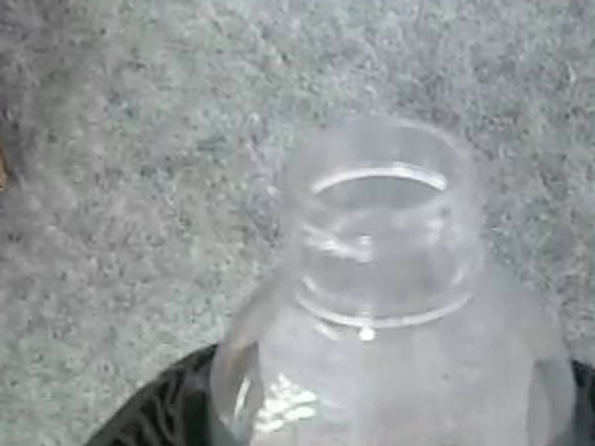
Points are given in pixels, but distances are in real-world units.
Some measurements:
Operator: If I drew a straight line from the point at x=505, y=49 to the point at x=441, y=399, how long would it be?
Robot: around 121 millimeters
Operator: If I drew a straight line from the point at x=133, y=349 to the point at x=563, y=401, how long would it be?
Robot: around 130 millimeters
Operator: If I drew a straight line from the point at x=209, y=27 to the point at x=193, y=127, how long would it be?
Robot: around 25 millimeters
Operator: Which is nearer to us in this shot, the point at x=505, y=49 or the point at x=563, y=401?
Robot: the point at x=563, y=401
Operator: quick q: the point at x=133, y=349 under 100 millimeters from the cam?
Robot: no
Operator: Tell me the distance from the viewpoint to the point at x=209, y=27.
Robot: around 223 millimeters
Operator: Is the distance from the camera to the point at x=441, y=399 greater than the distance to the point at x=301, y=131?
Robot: no
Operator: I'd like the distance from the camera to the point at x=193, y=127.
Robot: around 223 millimeters
